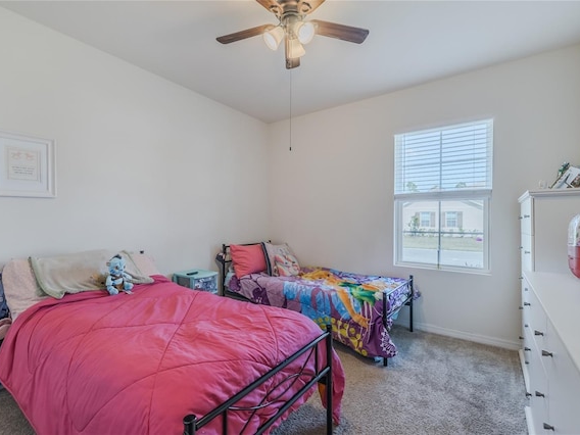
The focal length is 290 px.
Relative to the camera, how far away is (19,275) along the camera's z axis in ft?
6.13

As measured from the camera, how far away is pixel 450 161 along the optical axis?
3.10m

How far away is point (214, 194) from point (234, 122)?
1.05m

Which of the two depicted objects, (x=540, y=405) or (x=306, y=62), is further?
(x=306, y=62)

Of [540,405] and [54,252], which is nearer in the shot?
[540,405]

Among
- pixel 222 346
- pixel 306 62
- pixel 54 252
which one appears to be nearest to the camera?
pixel 222 346

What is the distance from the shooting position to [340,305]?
8.58 feet

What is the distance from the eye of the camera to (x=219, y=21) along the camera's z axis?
2.13 metres

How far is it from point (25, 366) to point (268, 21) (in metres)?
2.66

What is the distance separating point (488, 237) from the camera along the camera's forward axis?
2.89m

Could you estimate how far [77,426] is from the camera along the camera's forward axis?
1.07 m

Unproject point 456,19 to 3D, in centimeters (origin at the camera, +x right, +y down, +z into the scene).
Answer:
(122, -144, 214)

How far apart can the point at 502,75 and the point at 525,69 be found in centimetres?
16

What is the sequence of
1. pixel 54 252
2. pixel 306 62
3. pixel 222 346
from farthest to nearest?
pixel 306 62, pixel 54 252, pixel 222 346

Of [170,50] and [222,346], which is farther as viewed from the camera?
[170,50]

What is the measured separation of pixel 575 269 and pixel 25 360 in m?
3.01

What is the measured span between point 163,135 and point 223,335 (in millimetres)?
2376

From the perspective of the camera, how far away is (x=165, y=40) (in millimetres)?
2352

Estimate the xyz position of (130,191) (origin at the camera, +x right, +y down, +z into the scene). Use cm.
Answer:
(-154, -25, 272)

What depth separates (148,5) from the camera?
1967 mm

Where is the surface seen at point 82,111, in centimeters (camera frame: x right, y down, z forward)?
(-177, -90, 239)

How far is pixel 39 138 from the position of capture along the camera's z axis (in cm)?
215

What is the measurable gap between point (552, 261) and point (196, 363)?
82.4 inches
